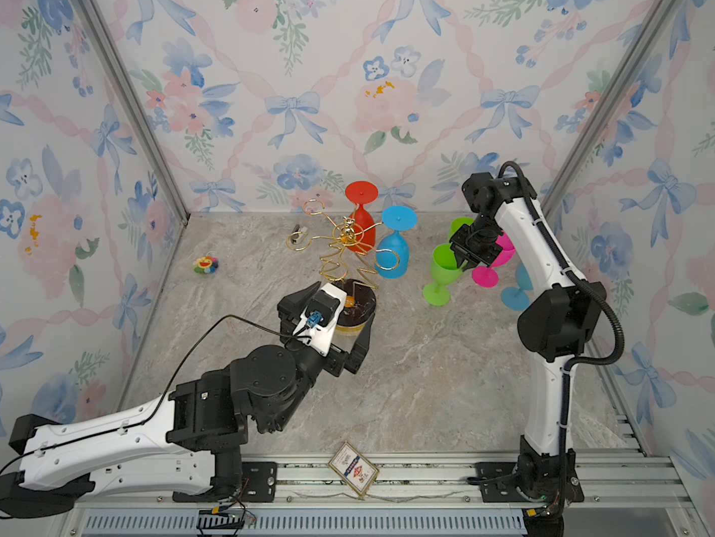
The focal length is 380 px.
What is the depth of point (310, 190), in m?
1.197
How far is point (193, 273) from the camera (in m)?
1.082
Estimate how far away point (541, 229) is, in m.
0.618
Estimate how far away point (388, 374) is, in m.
0.903
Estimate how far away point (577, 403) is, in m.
0.862
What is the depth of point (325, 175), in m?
1.156
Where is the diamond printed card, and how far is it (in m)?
(347, 462), 0.765 m
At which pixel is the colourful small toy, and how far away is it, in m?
(205, 265), 1.089 m
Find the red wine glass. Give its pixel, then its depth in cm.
(360, 193), 86.0 cm
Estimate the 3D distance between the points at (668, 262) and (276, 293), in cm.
91.3
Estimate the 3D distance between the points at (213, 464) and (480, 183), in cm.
71.9
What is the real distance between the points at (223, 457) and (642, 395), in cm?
92.1
